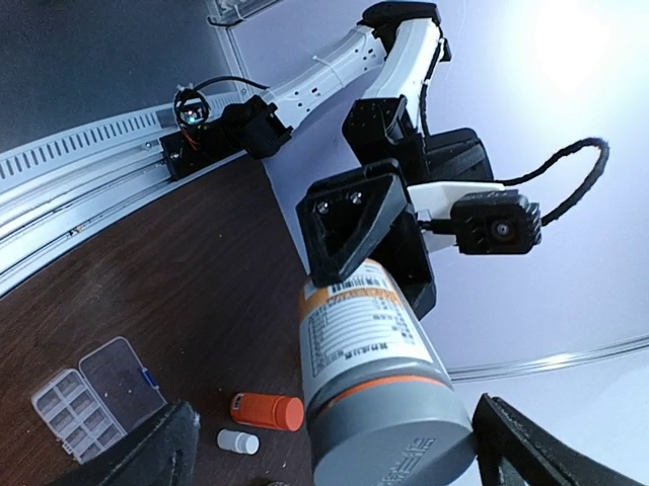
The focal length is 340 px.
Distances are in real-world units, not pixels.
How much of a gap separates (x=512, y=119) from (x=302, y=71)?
39.8 centimetres

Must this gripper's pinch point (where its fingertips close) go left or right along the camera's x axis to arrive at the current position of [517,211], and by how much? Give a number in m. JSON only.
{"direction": "right", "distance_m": 0.102}

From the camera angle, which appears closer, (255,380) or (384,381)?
(384,381)

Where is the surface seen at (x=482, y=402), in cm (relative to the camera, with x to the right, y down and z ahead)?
(4.6, 4.9, 9.0)

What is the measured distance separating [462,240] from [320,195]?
0.298 ft

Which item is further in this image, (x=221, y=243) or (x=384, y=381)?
(x=221, y=243)

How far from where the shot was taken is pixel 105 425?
0.957 ft

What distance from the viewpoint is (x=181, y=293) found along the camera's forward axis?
44.9 centimetres

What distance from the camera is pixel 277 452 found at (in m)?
0.554

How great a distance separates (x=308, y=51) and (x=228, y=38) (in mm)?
181

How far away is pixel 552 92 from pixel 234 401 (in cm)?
77.2

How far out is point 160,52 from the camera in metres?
0.453

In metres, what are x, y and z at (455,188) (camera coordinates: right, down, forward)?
(0.083, -0.034, 0.213)

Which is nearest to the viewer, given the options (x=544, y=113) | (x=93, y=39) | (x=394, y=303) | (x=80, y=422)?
(x=394, y=303)

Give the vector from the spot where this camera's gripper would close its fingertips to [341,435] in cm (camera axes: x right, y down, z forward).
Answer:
(0.1, -0.5, -1.5)

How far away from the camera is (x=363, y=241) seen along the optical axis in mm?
161

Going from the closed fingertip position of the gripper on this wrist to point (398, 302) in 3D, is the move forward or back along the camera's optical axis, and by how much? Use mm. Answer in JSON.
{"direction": "forward", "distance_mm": 40}

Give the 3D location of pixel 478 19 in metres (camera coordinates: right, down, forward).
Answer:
(0.270, -0.401, 0.495)

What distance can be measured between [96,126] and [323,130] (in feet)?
1.424

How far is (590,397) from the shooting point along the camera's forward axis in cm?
63.0

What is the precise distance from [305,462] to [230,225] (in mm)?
515

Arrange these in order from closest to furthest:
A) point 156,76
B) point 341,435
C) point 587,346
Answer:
point 341,435
point 156,76
point 587,346

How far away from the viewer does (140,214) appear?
0.405m

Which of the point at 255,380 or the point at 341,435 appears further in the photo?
the point at 255,380

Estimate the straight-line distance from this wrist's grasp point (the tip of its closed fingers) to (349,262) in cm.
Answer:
7.4

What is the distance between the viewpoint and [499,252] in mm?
190

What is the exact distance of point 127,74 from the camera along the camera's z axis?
39.2 centimetres
